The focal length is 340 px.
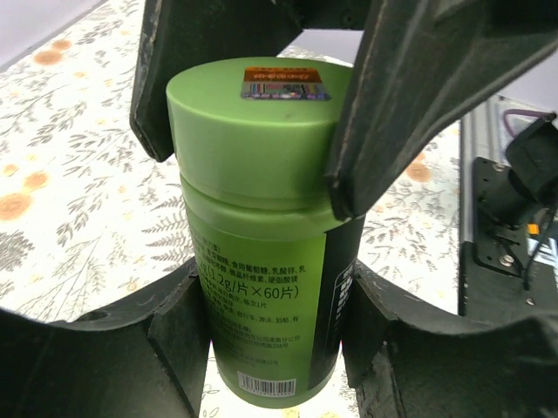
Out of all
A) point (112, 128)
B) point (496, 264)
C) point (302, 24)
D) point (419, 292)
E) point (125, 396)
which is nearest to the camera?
point (125, 396)

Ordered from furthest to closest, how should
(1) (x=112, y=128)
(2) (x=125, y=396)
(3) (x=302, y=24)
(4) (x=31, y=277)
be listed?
(1) (x=112, y=128), (4) (x=31, y=277), (3) (x=302, y=24), (2) (x=125, y=396)

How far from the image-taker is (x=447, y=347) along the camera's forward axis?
0.161 ft

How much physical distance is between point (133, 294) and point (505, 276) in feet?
1.522

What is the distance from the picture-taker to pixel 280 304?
87mm

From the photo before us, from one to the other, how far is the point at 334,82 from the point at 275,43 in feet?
0.155

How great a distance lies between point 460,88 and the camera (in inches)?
2.74

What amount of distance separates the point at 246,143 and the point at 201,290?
6.6cm

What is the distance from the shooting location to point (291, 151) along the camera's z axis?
0.061 meters

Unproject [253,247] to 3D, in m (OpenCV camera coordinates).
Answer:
(-0.006, 0.008, 0.076)

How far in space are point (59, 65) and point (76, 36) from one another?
3.51 inches

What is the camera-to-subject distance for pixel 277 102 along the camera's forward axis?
6.6cm

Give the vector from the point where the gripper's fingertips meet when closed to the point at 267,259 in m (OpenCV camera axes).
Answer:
(-0.001, -0.008, -0.071)

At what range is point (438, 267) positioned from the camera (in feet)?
1.377

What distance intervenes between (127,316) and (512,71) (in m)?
0.097

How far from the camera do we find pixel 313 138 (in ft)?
0.198

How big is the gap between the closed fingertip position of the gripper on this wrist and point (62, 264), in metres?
0.309

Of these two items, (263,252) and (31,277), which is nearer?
(263,252)

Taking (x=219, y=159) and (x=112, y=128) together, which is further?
(x=112, y=128)

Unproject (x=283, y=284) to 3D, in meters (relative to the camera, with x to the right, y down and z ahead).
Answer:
(0.001, 0.018, 0.083)

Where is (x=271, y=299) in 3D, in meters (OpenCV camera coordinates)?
(-0.002, 0.022, 0.085)

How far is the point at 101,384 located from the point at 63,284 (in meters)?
0.348

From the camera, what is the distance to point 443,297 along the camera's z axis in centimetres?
39.7

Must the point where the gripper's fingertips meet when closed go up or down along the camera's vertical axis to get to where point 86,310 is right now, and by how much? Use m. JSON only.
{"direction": "down", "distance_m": 0.078}

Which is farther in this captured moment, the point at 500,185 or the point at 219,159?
the point at 500,185

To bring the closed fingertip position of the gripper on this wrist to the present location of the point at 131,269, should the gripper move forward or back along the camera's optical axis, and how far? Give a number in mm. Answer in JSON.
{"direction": "forward", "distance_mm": 214}

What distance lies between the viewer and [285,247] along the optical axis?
0.076 metres
